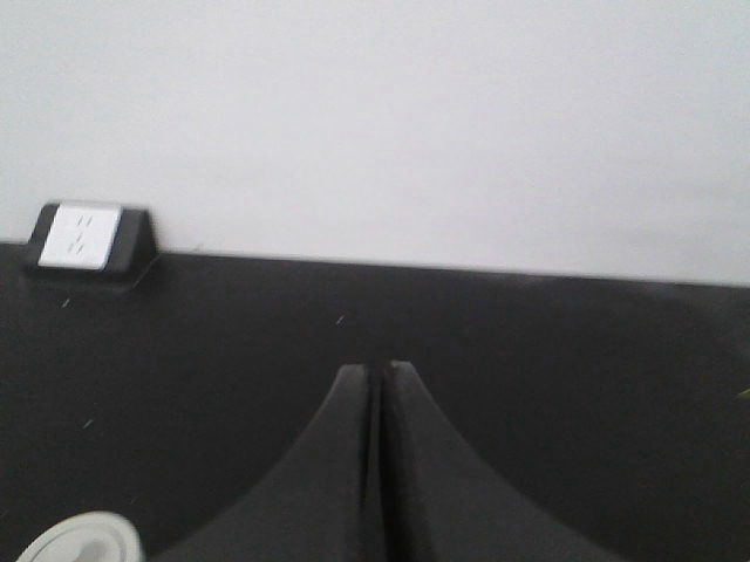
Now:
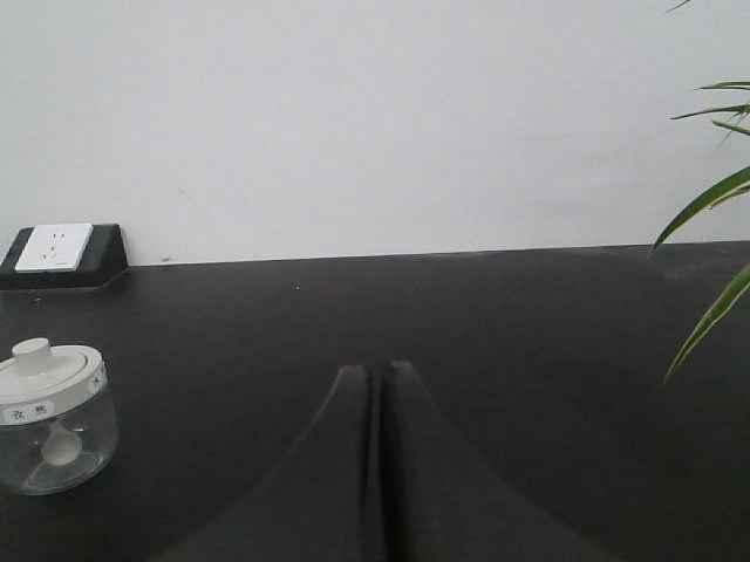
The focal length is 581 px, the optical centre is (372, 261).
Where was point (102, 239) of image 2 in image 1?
[130, 233]
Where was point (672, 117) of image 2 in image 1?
out of view
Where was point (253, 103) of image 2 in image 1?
[302, 98]
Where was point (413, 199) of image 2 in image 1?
[472, 215]
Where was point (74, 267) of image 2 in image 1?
[101, 266]
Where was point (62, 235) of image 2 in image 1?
[89, 222]
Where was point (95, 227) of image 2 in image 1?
[124, 214]
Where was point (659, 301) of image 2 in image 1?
[736, 403]
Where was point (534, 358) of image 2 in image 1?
[597, 501]
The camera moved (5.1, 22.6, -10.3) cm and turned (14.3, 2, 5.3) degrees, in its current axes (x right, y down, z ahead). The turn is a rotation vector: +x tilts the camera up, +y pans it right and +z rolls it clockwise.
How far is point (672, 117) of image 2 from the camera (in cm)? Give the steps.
Match in image 1: out of view, so can't triangulate
Estimated depth ≈ 87.2 cm
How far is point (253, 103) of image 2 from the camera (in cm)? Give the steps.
Match in image 1: (302, 98)
Lens distortion: small
With the camera's turn undone = (302, 98) rotated by (-14.3, -2, -5.3) degrees = (276, 254)
Disparity in y = 254 − 103 = 151 px
Pixels from centre = 254 − 261 = -7 px
Depth = (focal length × move down − pixels from centre × move ahead) / disparity = (581 × 22.6 − (-7) × (-10.3)) / 151 = (13130.6 − 72.1) / 151 = 13058.5 / 151 = 86.5 cm
